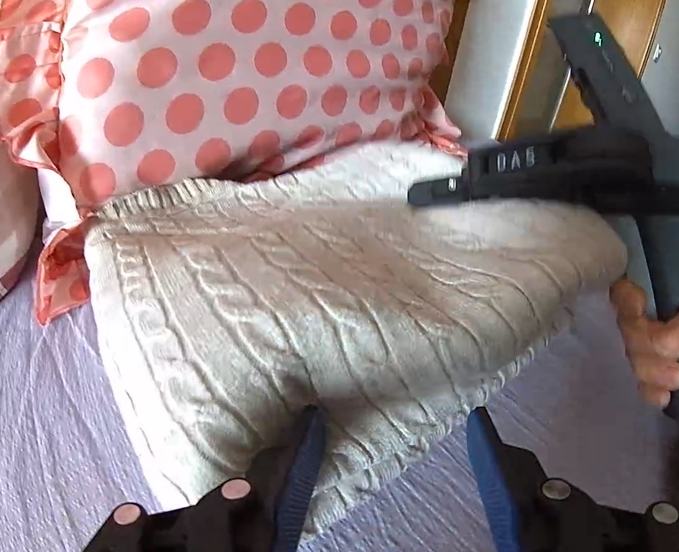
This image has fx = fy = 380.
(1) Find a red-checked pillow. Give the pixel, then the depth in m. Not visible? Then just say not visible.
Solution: not visible
(2) How far does the camera sit from point (99,471)?
Solution: 0.126 m
(3) Locate the polka-dot pillow and estimate the distance from the camera (m). Not visible? Then just say not visible.
Solution: (249,44), 0.241 m
(4) Estimate the camera's range to point (92,470).
Solution: 0.126 m
